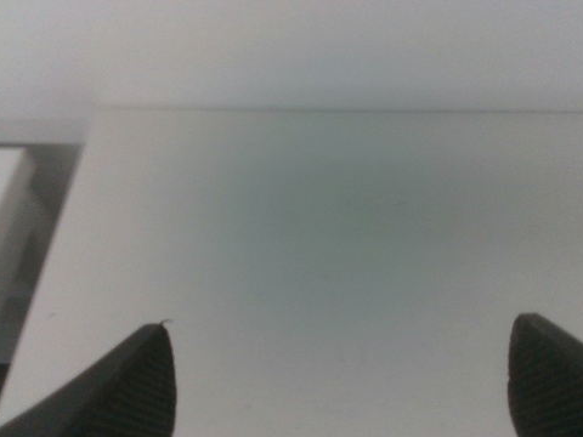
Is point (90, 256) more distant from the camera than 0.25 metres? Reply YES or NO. YES.
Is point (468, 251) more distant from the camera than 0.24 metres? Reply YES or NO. YES.
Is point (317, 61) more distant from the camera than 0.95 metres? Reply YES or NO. NO.
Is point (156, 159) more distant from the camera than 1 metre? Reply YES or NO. NO.
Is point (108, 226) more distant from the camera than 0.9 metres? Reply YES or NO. NO.
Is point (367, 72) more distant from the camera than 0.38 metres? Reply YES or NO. YES.
